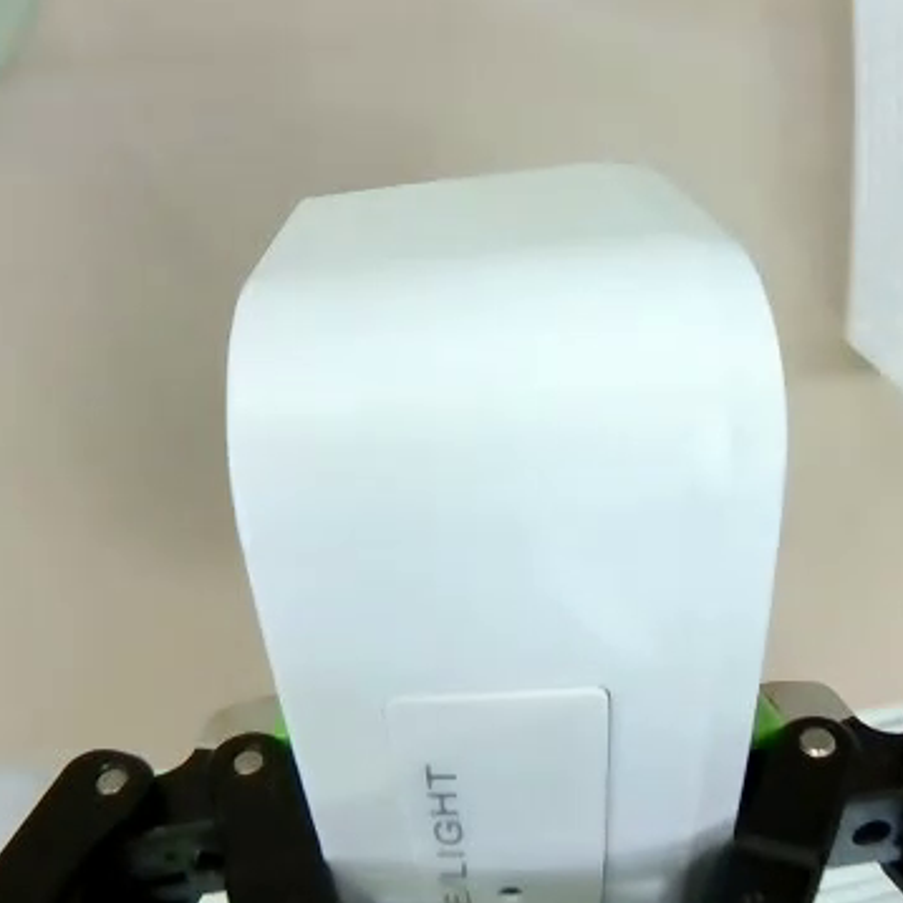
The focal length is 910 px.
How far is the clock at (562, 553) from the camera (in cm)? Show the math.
Physical span: about 4.9 cm
Edge pixels: (249, 569), (778, 542)
Apparent span = sqrt((778 - 249)^2 + (569 - 542)^2) = 530 px
Distance from the camera = focal length * physical span / apparent span = 910 * 4.9 / 530 = 8.4 cm
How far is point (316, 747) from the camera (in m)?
0.089
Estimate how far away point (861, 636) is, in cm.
39.4
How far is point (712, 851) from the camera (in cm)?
9.6
